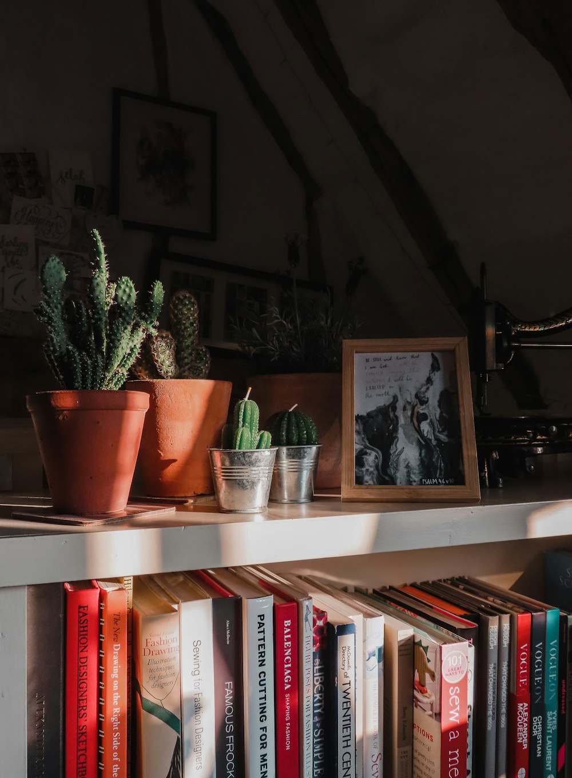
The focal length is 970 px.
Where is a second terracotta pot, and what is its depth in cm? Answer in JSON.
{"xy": [181, 434], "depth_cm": 116.0}
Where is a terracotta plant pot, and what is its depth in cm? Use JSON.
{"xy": [88, 447], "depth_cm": 104.3}
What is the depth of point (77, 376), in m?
1.058
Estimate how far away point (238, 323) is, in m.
1.438
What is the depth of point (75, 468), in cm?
104.9
